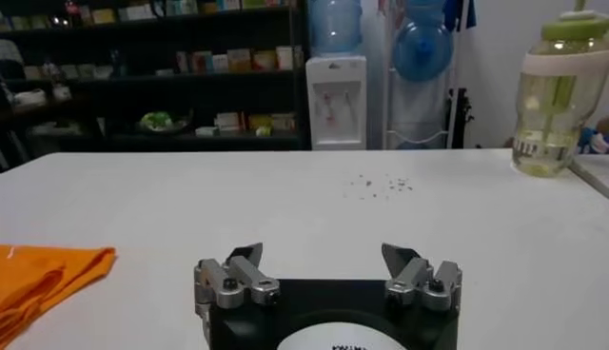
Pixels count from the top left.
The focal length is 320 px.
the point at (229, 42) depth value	1.95 meters
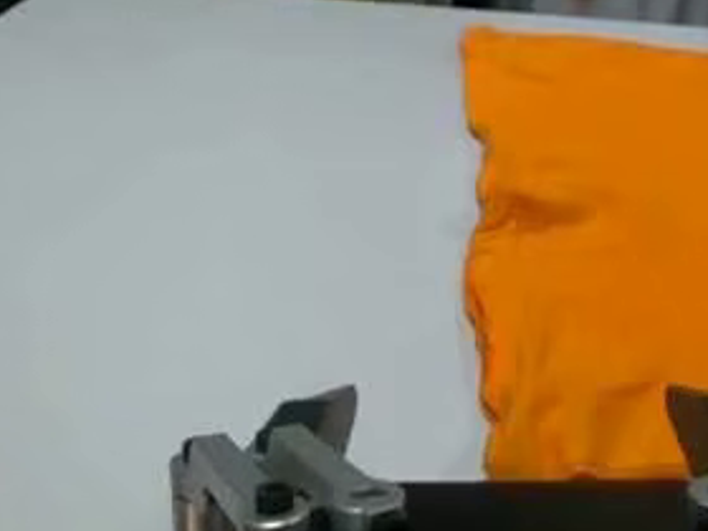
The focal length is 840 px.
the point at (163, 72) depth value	0.52 meters
